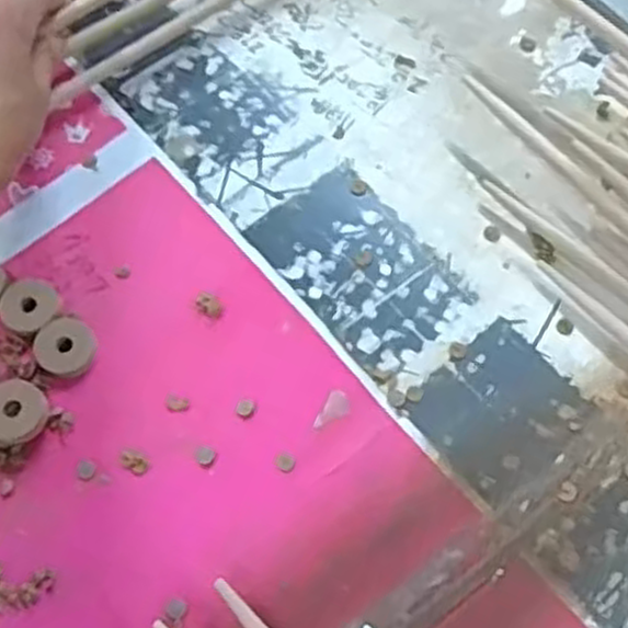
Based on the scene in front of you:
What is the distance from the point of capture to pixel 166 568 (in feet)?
1.507

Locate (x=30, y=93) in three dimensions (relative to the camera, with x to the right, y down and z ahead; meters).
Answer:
(-0.159, -0.122, 0.494)

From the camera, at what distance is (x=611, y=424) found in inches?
19.33

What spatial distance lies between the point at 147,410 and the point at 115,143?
0.604 feet

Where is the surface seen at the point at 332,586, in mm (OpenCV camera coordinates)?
(10, 149, 455)

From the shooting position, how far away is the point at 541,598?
1.473ft

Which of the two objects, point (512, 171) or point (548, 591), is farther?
point (512, 171)

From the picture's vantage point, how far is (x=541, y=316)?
0.522 metres

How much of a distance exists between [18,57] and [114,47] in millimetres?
115

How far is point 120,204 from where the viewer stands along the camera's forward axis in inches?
21.73

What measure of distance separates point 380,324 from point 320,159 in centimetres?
12.4

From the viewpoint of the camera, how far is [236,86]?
0.596 meters

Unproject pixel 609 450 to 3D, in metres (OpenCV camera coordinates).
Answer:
(0.172, 0.080, 0.484)

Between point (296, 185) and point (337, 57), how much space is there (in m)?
0.106

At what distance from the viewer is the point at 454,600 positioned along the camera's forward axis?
45.0 centimetres

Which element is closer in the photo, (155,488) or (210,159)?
(155,488)

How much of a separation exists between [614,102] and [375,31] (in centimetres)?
17.2

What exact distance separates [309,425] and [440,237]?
15.2 centimetres

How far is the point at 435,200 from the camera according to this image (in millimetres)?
559

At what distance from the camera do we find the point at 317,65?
0.603 meters
